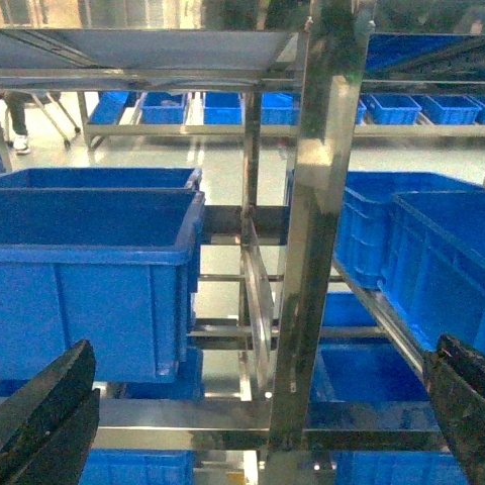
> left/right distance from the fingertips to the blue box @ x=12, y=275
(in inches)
Approximately 9.3 inches to the left.
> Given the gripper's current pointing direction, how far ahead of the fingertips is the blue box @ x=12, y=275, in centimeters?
28.5 centimeters along the approach axis.
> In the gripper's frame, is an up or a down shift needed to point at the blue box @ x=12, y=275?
It's down.
